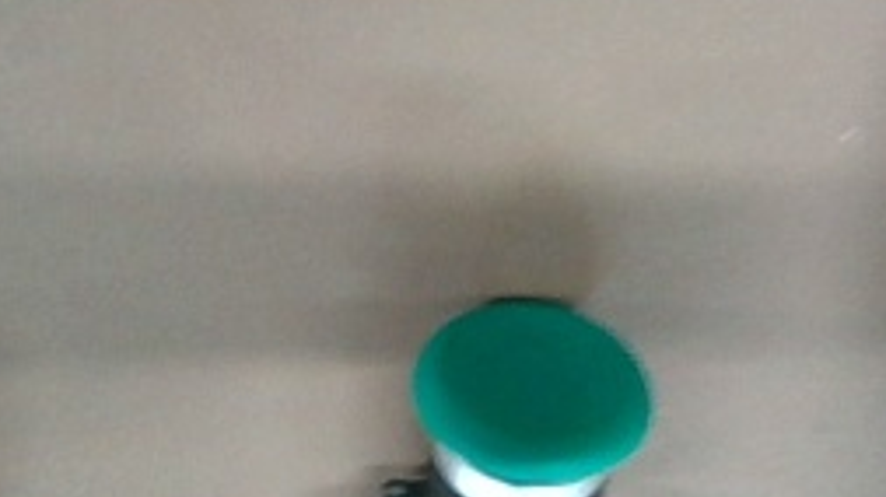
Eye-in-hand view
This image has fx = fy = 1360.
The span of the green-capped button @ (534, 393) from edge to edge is 3.7 cm.
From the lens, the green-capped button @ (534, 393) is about 21.2 cm away.
